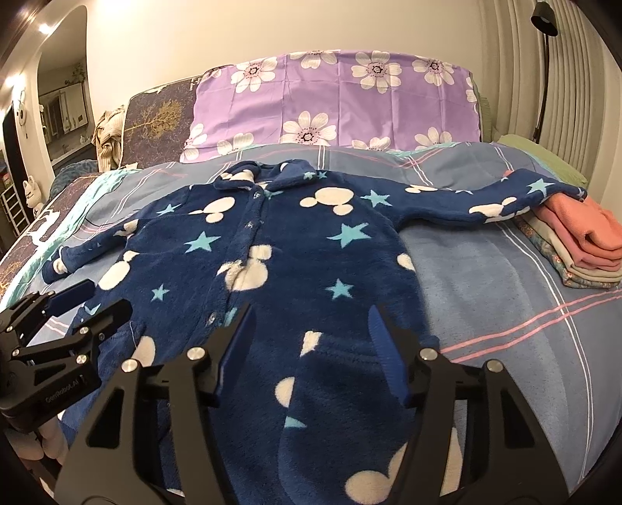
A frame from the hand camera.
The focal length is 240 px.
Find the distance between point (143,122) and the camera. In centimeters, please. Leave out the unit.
95.2
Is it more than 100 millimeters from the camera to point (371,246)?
yep
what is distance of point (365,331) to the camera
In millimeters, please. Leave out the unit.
186
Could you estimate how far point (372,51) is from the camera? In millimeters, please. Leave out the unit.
831
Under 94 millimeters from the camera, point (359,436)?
nope
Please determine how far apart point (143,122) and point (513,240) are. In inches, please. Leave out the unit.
62.0
